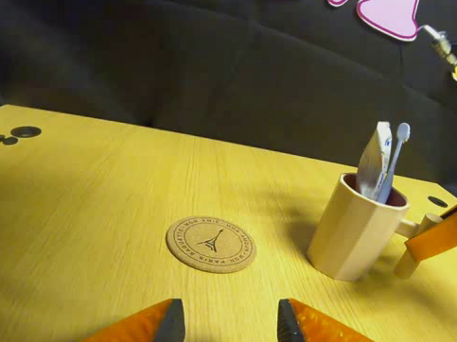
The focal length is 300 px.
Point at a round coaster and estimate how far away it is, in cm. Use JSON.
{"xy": [211, 245], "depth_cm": 29.1}
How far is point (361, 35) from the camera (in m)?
0.465
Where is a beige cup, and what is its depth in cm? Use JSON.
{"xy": [358, 226], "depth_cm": 25.8}
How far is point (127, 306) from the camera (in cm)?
19.4
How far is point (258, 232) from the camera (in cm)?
34.0
